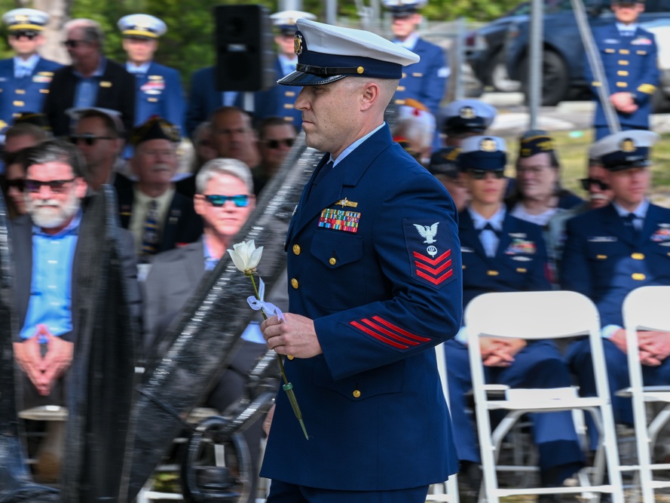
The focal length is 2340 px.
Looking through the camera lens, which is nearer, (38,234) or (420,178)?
(420,178)

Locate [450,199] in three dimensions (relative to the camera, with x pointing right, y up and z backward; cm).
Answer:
(25, 11, -513)

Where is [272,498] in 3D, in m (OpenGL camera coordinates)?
(-0.15, -0.59, -5.62)

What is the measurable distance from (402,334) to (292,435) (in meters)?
0.65

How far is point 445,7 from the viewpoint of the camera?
35.1 m

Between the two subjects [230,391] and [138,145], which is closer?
[230,391]

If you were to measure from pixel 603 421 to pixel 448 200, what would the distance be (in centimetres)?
485

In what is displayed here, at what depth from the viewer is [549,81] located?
27537mm

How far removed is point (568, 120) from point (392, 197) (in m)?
24.2

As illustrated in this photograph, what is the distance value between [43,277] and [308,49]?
4462 mm

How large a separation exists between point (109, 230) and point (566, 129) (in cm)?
2296

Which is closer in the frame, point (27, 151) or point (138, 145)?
point (27, 151)

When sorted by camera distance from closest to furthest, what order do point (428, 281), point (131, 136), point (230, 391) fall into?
1. point (428, 281)
2. point (230, 391)
3. point (131, 136)

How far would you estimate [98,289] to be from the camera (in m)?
5.30

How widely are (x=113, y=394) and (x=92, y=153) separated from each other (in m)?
7.22

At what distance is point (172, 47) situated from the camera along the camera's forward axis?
22.8 meters

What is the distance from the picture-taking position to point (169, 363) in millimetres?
7768

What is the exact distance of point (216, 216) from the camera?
9960mm

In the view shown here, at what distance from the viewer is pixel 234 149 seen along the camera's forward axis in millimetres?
13014

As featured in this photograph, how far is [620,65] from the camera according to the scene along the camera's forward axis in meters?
18.0

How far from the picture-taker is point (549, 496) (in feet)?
33.5

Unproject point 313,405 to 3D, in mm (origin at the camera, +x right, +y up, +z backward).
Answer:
(-49, -354, -5383)

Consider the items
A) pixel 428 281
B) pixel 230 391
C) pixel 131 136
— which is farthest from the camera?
pixel 131 136
